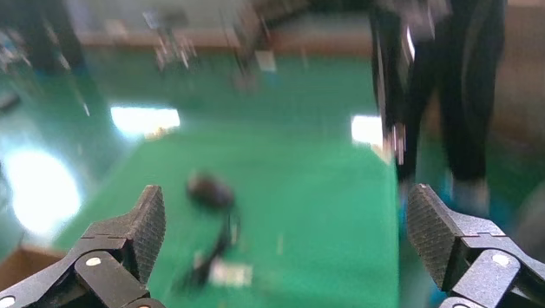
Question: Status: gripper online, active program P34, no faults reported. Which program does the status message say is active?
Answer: The active program is P34.

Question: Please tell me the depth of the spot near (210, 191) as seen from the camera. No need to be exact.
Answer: 71cm

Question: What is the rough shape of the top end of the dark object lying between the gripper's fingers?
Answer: Rounded, like an oval

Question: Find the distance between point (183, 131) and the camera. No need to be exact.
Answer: 88cm

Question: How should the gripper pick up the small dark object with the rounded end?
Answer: Grip gently around its sides

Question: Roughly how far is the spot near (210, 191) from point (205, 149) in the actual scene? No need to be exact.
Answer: 15cm

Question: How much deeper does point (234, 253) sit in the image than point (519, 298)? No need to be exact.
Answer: 51cm

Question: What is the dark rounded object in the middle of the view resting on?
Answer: A green surface

